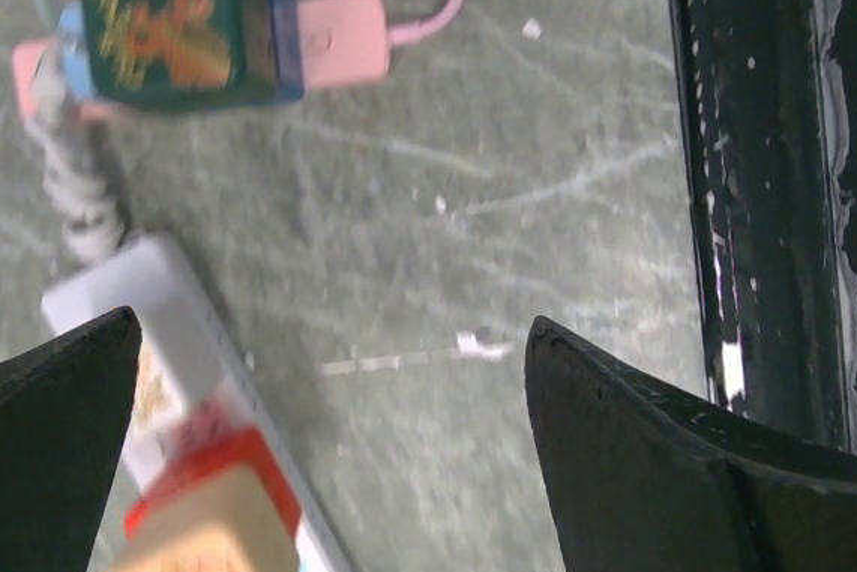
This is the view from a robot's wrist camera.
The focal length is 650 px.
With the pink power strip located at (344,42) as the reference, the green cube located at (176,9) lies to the left in the picture.
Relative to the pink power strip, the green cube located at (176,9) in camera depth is closer.
